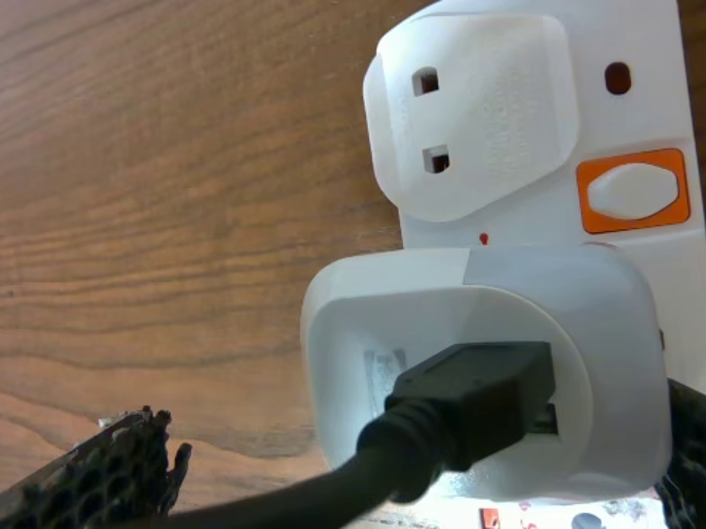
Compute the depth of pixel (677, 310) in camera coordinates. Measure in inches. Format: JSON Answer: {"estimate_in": 3.7}
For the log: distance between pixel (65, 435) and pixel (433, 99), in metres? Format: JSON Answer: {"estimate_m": 0.247}
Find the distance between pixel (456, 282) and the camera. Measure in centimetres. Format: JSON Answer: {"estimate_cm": 8.0}
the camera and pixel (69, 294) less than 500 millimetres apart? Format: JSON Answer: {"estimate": true}
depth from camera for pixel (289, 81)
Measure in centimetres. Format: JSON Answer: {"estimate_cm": 16.2}
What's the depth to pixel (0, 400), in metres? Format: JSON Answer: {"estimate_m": 0.274}
